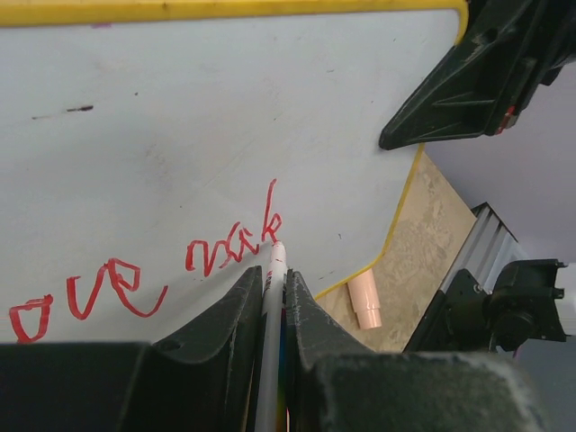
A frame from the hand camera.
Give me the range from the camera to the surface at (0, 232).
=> 11.7 centimeters
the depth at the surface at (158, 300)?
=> 17.9 centimeters
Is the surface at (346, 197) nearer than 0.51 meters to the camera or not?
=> yes
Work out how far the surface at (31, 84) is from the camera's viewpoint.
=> 9.9 centimeters
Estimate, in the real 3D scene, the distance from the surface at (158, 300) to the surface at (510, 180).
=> 65.7 centimeters
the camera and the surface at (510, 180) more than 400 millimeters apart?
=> yes
